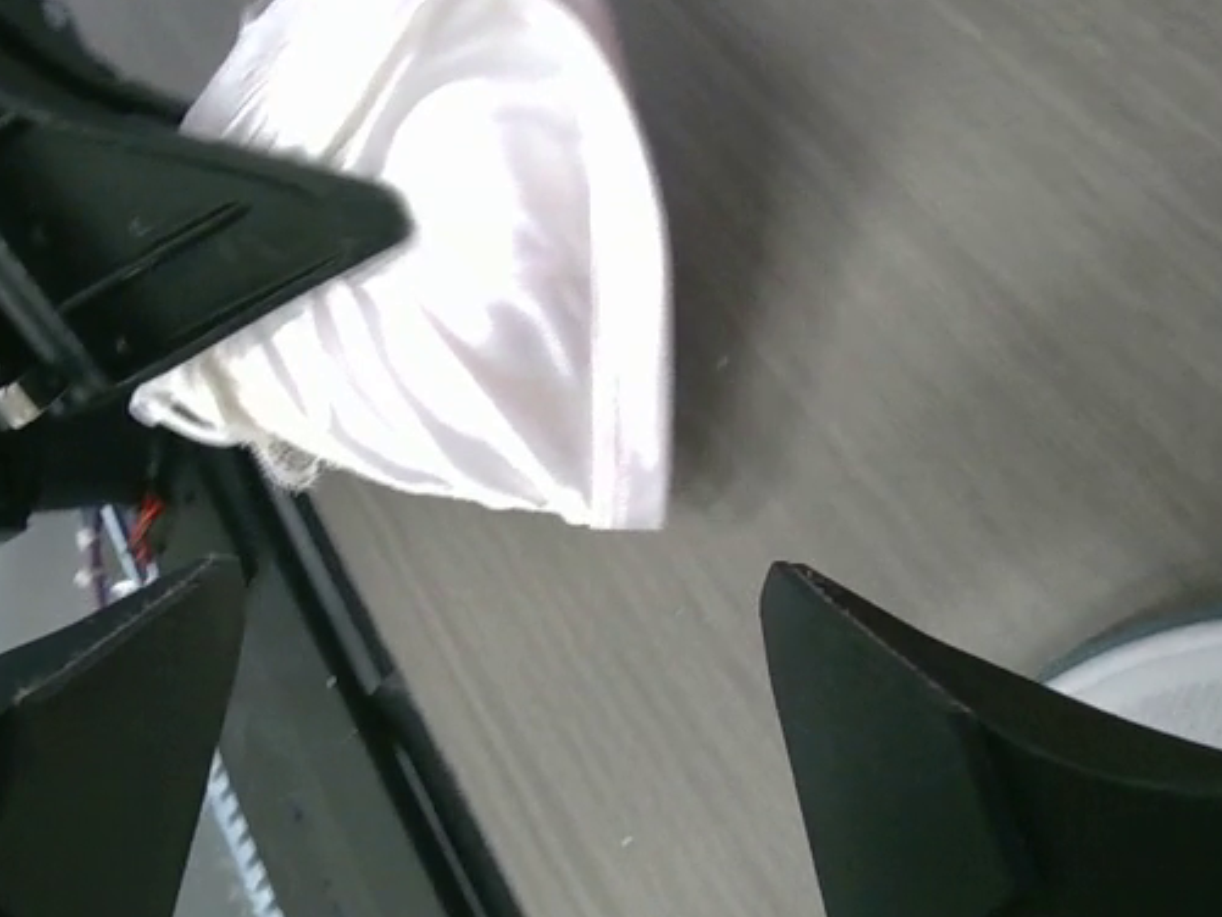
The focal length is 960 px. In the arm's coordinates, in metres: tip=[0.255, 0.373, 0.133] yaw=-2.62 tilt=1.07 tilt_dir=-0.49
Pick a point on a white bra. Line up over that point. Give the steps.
White bra: pixel (432, 57)
Where the gripper would land: (827, 526)
Offset right in the picture ≈ -0.043 m
Offset up in the picture ≈ 0.097 m
Picture right, in the arm's axes = (cos(yaw), sin(yaw)) = (cos(-2.62), sin(-2.62)) = (-0.867, -0.498)
Picture up, in the arm's axes = (-sin(yaw), cos(yaw)) = (0.498, -0.867)
Move = offset right × picture right + offset up × picture up = -0.043 × (-0.867, -0.498) + 0.097 × (0.498, -0.867) = (0.086, -0.063) m
Target = tip + move = (0.255, 0.373) + (0.086, -0.063) = (0.341, 0.310) m
Distance to move = √(0.086² + (-0.063)²) = 0.107 m
Lined up before the move (within 0.02 m)? 0.107 ≥ 0.02, so no
